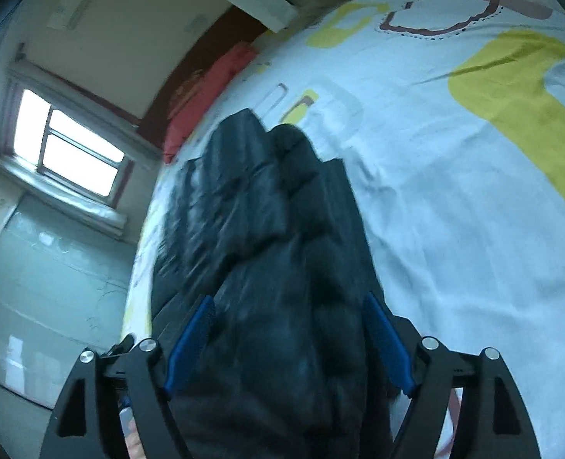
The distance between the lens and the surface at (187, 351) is 76 mm.
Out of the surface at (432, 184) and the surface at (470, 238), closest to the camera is the surface at (470, 238).
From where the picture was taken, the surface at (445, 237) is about 129 mm away.
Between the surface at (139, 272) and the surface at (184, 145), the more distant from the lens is the surface at (184, 145).
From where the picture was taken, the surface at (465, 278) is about 108 mm away.
